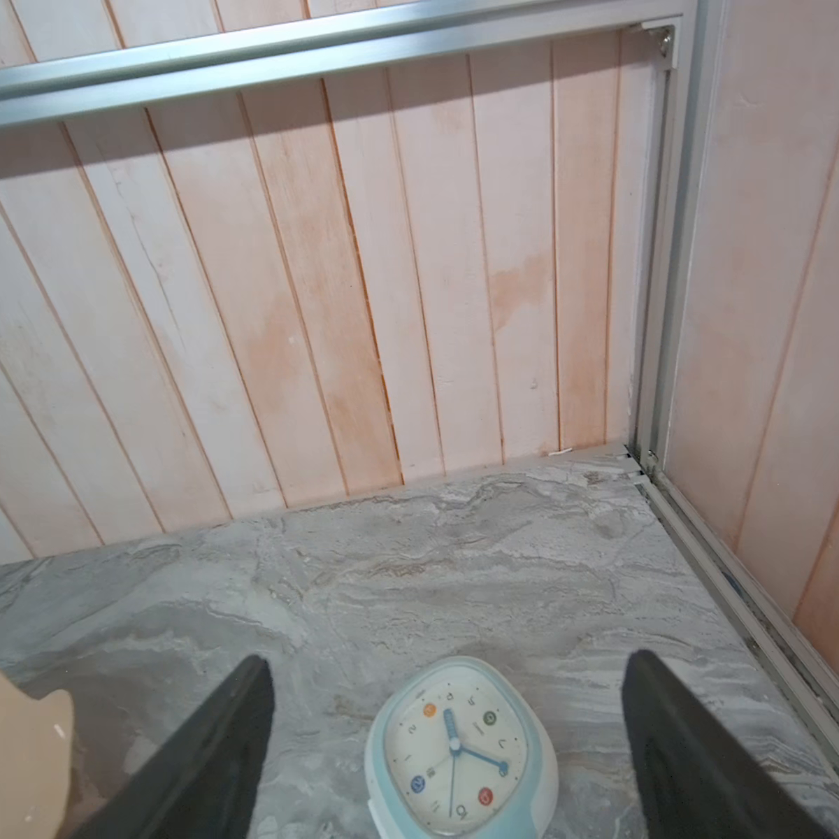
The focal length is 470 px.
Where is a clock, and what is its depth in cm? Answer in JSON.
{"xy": [459, 756], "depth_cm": 26.5}
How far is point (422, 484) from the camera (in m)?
0.522
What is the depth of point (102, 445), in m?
0.486
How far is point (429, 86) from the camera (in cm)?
37.1
